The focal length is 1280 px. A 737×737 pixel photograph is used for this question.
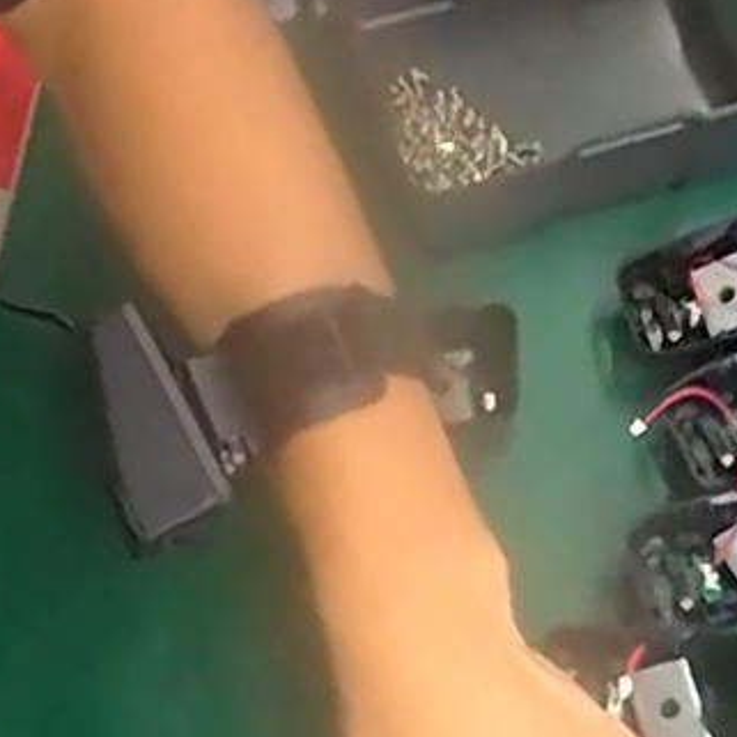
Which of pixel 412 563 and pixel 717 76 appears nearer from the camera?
pixel 412 563

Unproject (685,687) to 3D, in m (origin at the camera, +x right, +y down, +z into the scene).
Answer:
(0.098, 0.099, 0.387)

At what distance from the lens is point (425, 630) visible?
0.34 m

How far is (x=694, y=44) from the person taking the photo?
1.727 feet

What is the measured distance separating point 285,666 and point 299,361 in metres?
0.11

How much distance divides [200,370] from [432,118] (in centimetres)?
18.0

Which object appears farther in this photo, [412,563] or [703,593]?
[703,593]

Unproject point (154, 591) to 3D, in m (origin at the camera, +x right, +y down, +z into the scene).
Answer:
(-0.071, 0.074, 0.425)

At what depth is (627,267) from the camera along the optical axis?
460mm

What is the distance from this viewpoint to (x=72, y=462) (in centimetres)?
44.3

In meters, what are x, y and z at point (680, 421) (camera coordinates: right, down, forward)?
(0.109, 0.019, 0.445)

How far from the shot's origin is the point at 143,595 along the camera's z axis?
42.5 cm

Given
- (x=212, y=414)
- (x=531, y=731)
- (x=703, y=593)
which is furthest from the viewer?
(x=703, y=593)

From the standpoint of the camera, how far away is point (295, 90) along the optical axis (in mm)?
381

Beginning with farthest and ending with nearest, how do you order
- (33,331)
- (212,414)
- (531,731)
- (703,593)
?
(33,331) > (703,593) > (212,414) > (531,731)

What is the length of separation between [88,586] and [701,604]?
0.663 ft

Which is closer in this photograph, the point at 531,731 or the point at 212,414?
the point at 531,731

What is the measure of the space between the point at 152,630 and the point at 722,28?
31.7cm

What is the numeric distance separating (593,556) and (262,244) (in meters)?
0.17

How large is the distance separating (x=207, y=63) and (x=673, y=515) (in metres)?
0.20

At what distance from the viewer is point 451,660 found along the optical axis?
332 millimetres

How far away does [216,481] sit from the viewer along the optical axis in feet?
1.15

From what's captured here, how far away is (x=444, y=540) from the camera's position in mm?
349
